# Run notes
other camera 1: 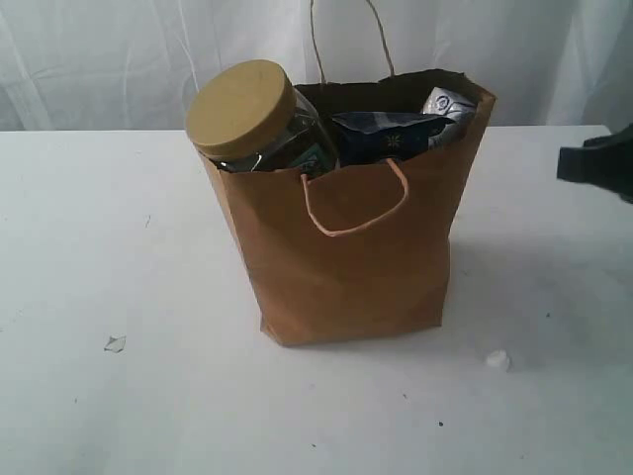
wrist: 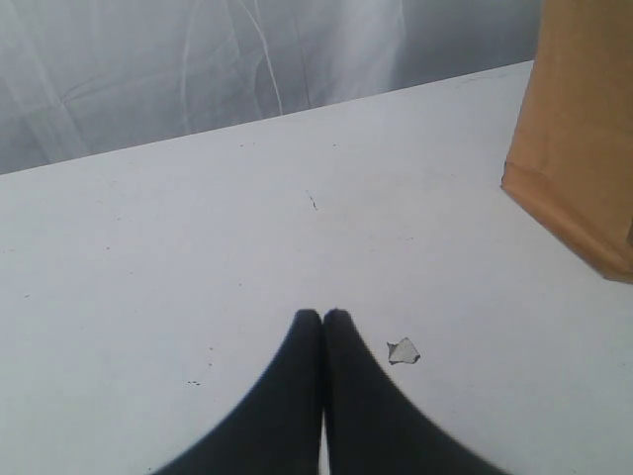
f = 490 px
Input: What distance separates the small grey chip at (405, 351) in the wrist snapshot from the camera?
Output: About 12.8 in
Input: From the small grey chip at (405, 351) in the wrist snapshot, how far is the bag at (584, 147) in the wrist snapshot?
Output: About 7.3 in
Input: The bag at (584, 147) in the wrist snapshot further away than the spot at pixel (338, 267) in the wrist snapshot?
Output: No
